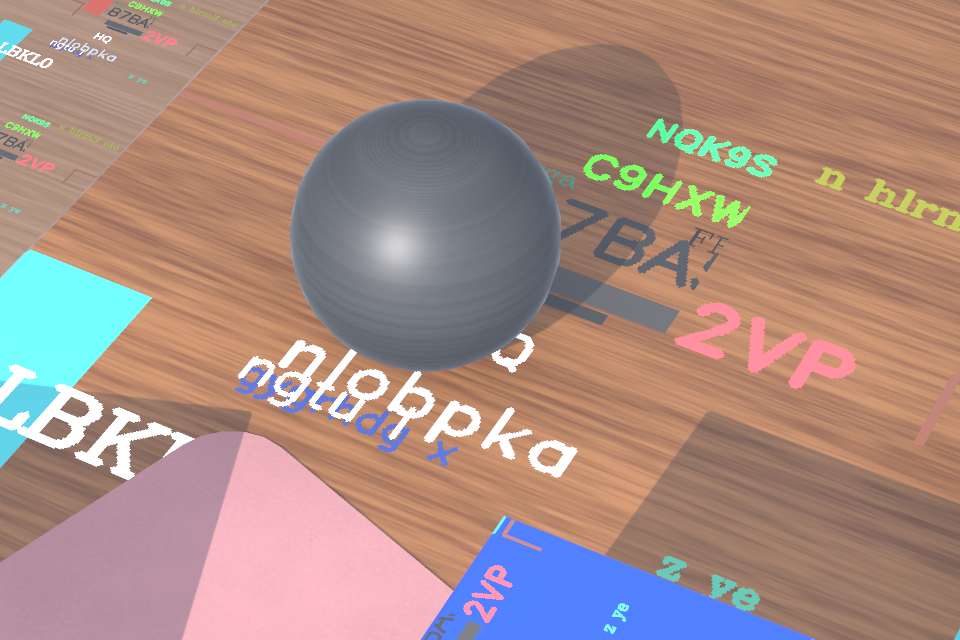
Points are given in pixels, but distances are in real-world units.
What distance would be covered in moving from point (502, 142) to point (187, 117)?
11.2 cm

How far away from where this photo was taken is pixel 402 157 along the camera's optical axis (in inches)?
20.45

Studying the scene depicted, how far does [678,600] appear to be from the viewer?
44.0 cm

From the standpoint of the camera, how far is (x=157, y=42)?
1.99 meters

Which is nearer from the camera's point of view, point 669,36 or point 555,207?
point 555,207

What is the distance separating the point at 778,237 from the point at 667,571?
10.2cm

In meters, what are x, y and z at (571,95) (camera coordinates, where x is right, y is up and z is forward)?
(0.022, 0.054, 0.621)

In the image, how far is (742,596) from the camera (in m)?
0.51

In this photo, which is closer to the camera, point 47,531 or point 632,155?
point 47,531

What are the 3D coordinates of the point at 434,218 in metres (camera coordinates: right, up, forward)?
(-0.009, 0.020, 0.515)

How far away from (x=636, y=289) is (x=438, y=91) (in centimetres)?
8.1

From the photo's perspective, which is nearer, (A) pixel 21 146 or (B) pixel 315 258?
(B) pixel 315 258

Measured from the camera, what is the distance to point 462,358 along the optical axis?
0.53m

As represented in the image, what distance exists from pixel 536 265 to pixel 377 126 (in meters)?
0.04

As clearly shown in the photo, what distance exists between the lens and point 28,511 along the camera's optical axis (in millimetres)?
525

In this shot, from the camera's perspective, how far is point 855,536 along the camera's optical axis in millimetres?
524

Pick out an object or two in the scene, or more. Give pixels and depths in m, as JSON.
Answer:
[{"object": "ball", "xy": [425, 235], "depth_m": 0.515}]

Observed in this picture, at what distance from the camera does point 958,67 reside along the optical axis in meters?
0.63
